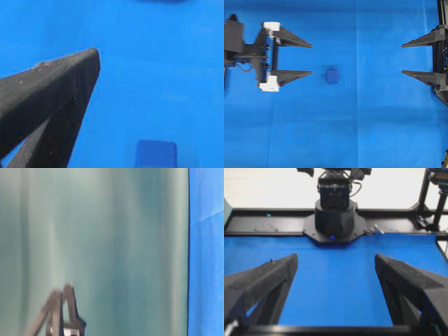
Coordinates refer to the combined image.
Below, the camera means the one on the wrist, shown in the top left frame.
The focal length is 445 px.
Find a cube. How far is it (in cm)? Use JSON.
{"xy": [155, 162], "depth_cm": 42.3}
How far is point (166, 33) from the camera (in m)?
0.674
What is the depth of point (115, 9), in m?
0.707
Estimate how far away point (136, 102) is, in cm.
54.6
